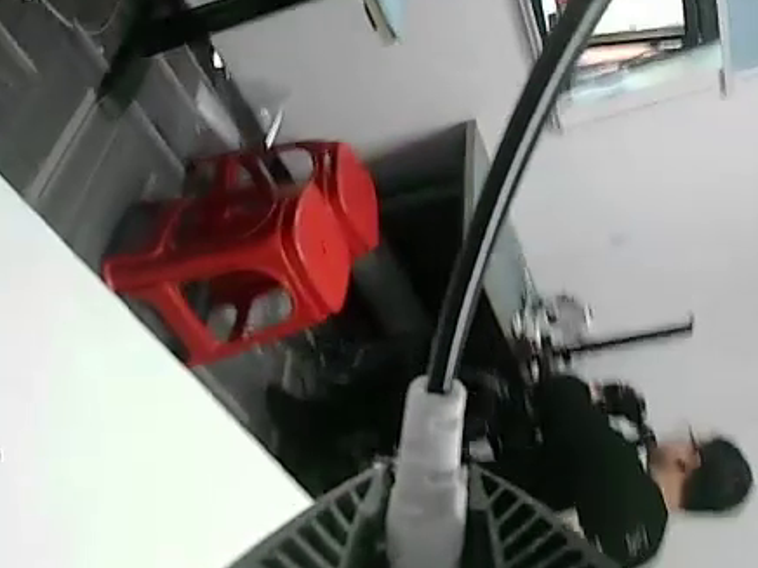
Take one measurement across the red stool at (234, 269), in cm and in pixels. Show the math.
True size ≈ 47.2 cm
Edges: (174, 330), (317, 188)
Size in pixels = √((317 - 174)² + (330 - 188)²) = 202 px
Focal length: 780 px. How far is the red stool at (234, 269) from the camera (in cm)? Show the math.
Distance = focal length · true size / size in pixels = 780 · 47.2 / 202 = 182.3 cm
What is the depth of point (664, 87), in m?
2.418
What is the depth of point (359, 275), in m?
2.844
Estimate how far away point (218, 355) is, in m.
1.911
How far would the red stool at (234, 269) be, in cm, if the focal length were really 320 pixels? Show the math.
Distance = focal length · true size / size in pixels = 320 · 47.2 / 202 = 74.8 cm
